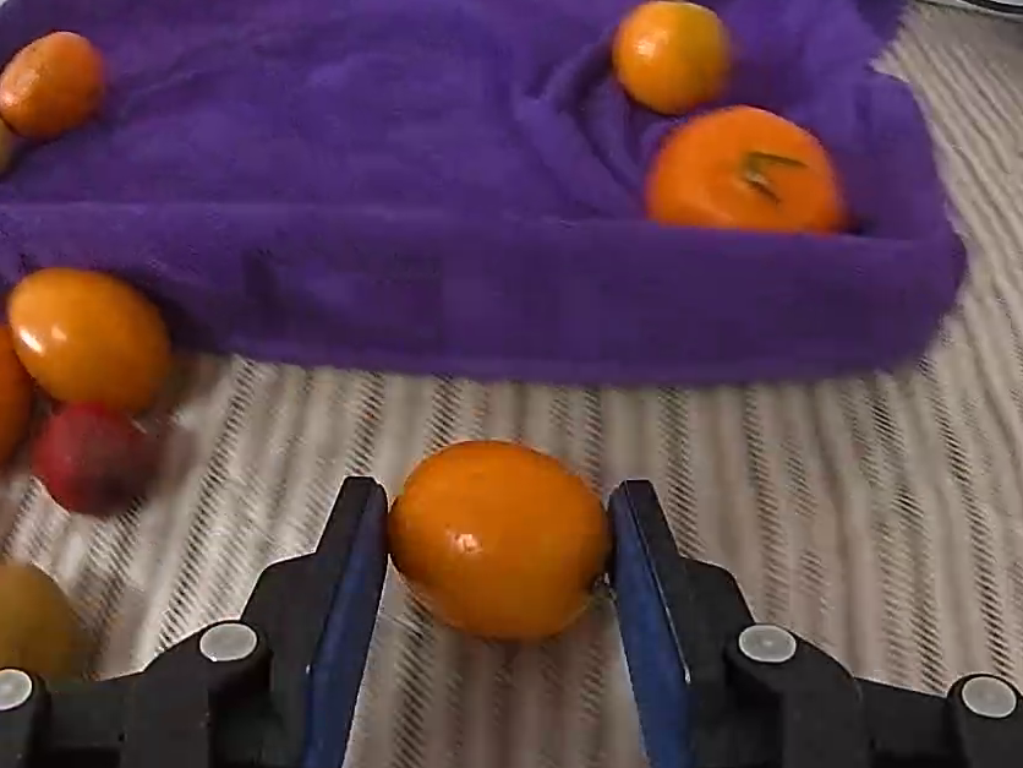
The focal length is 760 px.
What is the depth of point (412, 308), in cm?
14.8
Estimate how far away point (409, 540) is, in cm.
10.7
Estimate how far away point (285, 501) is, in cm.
14.2
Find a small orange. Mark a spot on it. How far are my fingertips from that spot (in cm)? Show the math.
Where the fingertips would meet: at (502, 516), depth ≈ 12.9 cm
Small orange: at (498, 534), depth ≈ 10.2 cm
Ahead = object depth - fingertip depth = 10.2 - 12.9 = -2.7 cm
Right of the fingertips ≈ -0.1 cm
Down from the fingertips ≈ -0.5 cm
Distance = sqrt(ahead^2 + right^2 + down^2) = sqrt((-2.7)^2 + (-0.1)^2 + (-0.5)^2) = 2.7 cm
